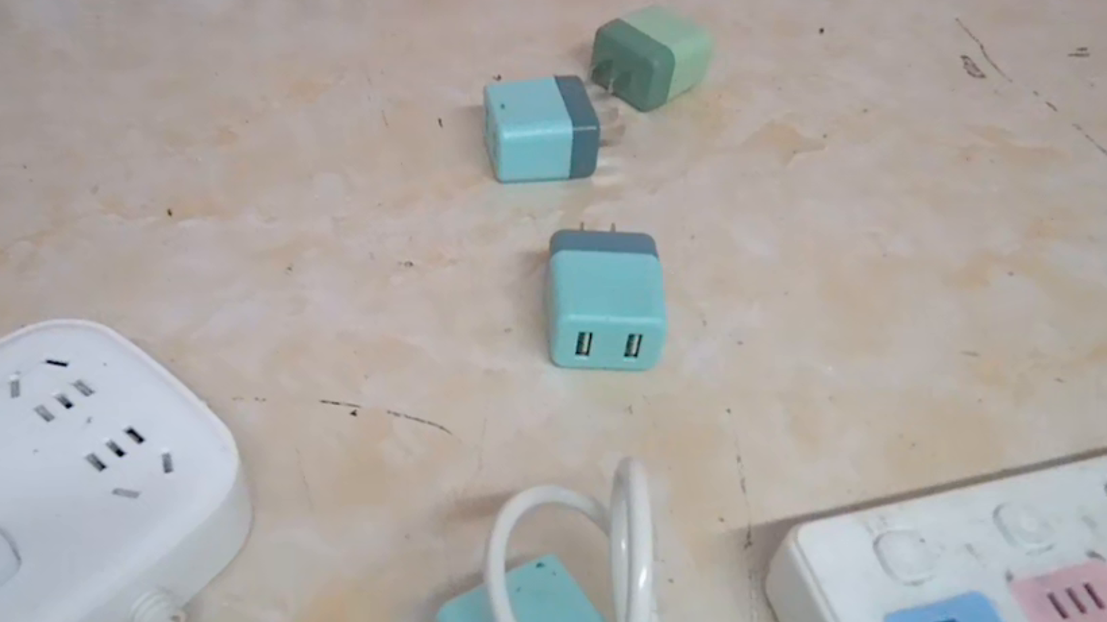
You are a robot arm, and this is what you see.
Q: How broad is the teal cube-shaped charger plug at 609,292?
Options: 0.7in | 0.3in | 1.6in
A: 1.6in
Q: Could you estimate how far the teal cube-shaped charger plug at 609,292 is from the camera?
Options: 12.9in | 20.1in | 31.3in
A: 12.9in
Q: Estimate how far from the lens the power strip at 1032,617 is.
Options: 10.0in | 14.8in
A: 10.0in
